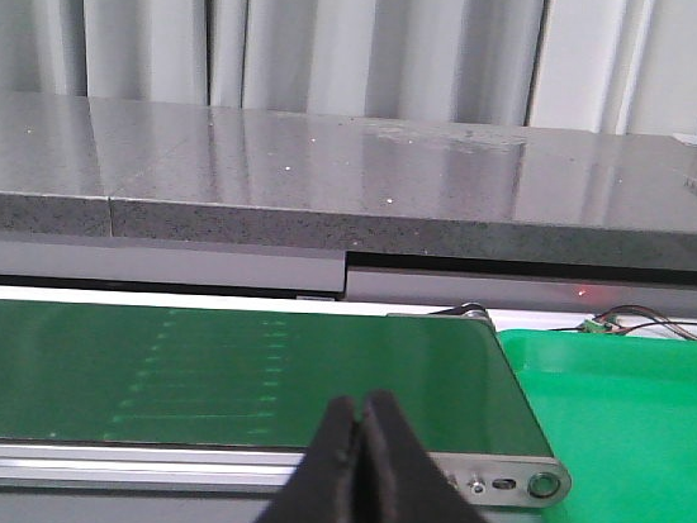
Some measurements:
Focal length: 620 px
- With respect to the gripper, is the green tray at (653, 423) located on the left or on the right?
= right
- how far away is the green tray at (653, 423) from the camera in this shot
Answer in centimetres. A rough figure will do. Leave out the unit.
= 47
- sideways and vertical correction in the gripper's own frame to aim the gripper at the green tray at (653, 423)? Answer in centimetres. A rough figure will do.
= right: 22; down: 20
